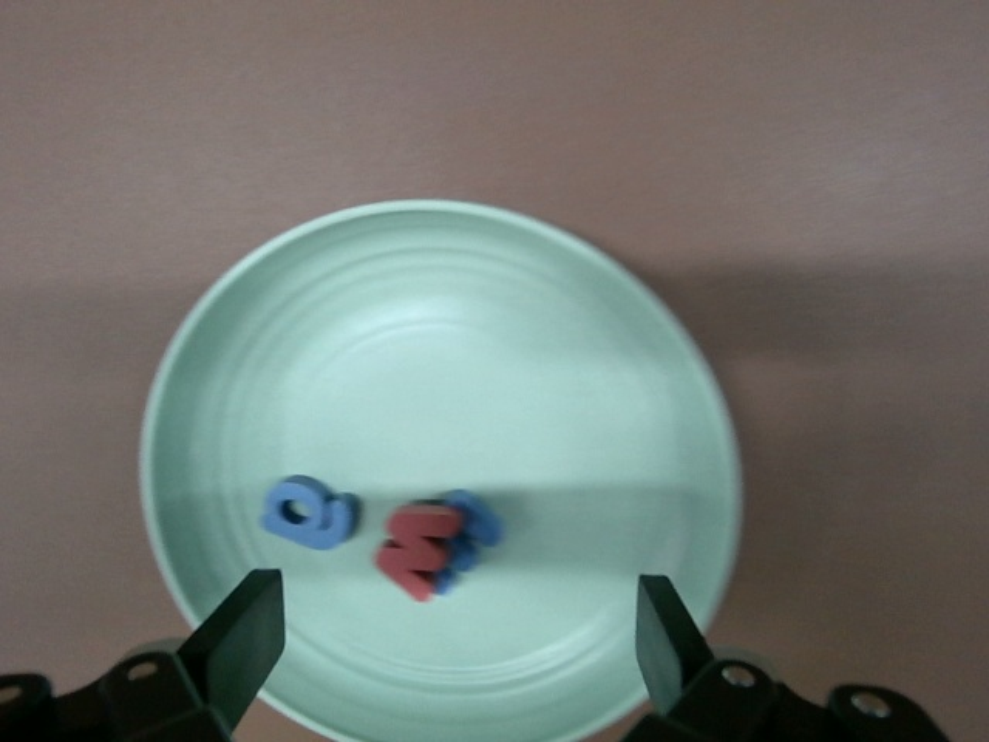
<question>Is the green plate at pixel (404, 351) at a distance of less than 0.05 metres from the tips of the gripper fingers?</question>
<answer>no</answer>
